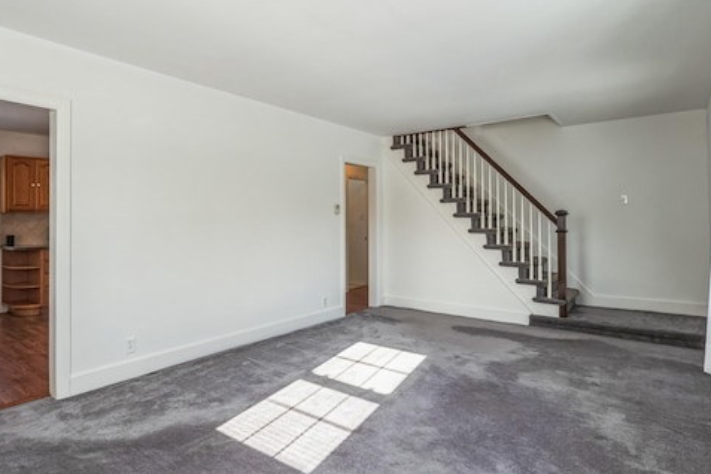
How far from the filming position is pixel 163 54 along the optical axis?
2.98 m

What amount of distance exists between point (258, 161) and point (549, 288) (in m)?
3.71

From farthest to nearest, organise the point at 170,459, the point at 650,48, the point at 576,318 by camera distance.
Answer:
the point at 576,318 > the point at 650,48 > the point at 170,459

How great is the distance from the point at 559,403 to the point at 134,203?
11.6ft

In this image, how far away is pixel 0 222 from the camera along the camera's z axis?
5.43 metres

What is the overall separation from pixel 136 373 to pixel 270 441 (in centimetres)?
156

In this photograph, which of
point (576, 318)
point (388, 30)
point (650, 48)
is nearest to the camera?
point (388, 30)

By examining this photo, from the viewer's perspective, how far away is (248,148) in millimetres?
4233

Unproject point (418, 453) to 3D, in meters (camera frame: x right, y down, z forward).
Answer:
(0.33, 1.19, 2.39)

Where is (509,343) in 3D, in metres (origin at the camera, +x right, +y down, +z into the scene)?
(1.57, 1.09, 4.54)

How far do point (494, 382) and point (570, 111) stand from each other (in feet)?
11.2

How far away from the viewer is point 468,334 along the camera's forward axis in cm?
488

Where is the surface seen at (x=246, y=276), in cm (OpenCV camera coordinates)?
(-115, 41, 427)

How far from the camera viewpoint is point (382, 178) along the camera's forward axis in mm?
6321

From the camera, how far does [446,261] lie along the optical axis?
5.93 m

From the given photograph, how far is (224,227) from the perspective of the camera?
13.2ft

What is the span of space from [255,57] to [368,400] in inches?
106

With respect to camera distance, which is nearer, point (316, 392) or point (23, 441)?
point (23, 441)

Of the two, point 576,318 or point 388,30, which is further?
point 576,318

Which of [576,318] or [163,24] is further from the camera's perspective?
[576,318]

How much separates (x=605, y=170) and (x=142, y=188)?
18.5ft

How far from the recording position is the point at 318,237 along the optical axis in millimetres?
5226

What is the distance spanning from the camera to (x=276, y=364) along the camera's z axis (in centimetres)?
370
